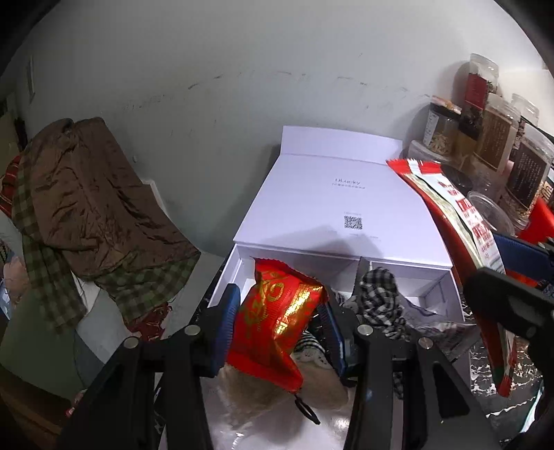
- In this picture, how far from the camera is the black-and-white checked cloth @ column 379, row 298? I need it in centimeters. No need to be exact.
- I'd estimate 10 centimeters.
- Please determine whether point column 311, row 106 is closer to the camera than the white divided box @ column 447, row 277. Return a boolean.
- false
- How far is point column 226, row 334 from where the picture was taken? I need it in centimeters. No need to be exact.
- I'd estimate 8 centimeters.
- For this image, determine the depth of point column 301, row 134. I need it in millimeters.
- Estimated at 346 millimeters.
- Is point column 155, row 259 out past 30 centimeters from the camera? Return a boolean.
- true
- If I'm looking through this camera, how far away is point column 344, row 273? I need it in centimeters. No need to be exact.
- Estimated at 19 centimeters.
